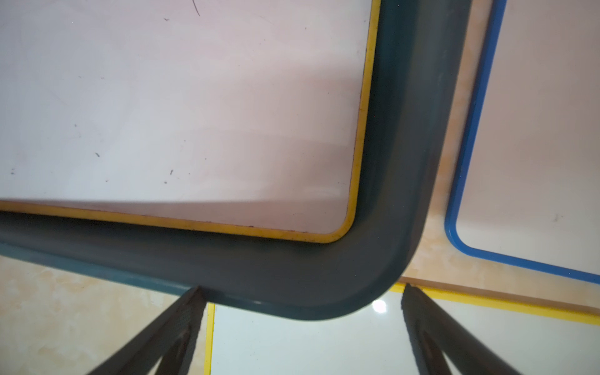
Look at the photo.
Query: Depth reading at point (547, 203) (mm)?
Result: 146 mm.
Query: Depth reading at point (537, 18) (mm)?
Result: 138 mm.
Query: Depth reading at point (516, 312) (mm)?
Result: 158 mm.
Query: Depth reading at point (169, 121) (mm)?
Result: 159 mm.
